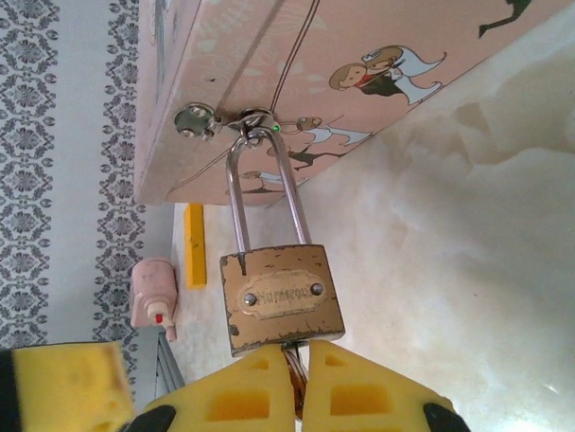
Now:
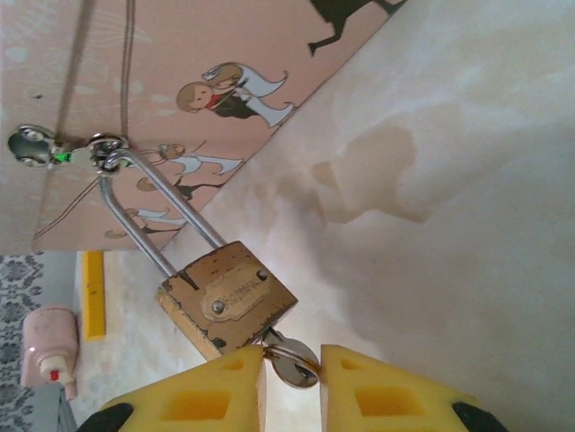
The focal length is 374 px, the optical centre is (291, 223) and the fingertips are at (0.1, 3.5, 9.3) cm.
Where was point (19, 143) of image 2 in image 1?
[183, 118]
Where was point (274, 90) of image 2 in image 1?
[427, 70]
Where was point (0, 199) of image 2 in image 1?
[152, 160]
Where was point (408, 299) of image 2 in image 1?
[573, 236]
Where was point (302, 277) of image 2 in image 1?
[436, 220]
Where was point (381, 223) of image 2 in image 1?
[543, 160]
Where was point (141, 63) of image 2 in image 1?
[308, 48]
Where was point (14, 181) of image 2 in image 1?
[169, 147]
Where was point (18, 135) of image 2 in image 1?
[185, 111]
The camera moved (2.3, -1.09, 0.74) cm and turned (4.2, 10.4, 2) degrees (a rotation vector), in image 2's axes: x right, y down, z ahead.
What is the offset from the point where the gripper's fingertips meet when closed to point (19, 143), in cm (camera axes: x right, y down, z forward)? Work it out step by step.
Match in image 1: (183, 118)
Lens distortion: small
Corrected for the turn = (183, 118) rotated by (-4.2, -10.4, -2) degrees = (104, 146)
Disparity in x = 104 − 19 = 85 px
Pixels from centre = 104 − 291 = -187 px
Depth = (focal length × move right − pixels from centre × move ahead) ÷ disparity = (374 × 2.3 − (-187) × 0.74) ÷ 85 = (860.2 − (-138.38)) ÷ 85 = 998.58 ÷ 85 = 11.7 cm
Right of the camera ≈ -8.7 cm
Down from the camera ≈ -2.5 cm
Offset = (right, down, depth) − fingertips = (-8.7, -2.5, 11.7) − (0.1, 3.5, 9.3) = (-8.8, -6.0, 2.4) cm
Would closing now pinch that exact spot? no
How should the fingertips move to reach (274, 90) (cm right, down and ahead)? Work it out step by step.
Match in image 1: (427, 70)
Lens distortion: small
Corrected for the turn = (427, 70) rotated by (-4.2, -10.4, -2) degrees = (347, 104)
Disparity in x = 347 − 274 = 73 px
Pixels from centre = 347 − 291 = 56 px
Depth = (focal length × move right − pixels from centre × move ahead) ÷ disparity = (374 × 2.3 − 56 × 0.74) ÷ 73 = (860.2 − 41.44) ÷ 73 = 818.76 ÷ 73 = 11.2 cm
Right of the camera = (x − centre x) × depth ÷ focal length = (274 − 291) × 11.2 ÷ 374 = -0.5 cm
Down from the camera = (y − centre y) × depth ÷ focal length = (90 − 223) × 11.2 ÷ 374 = -4.0 cm
Offset = (right, down, depth) − fingertips = (-0.5, -4.0, 11.2) − (0.1, 3.5, 9.3) = (-0.6, -7.5, 1.9) cm
Would closing now pinch that exact spot? no
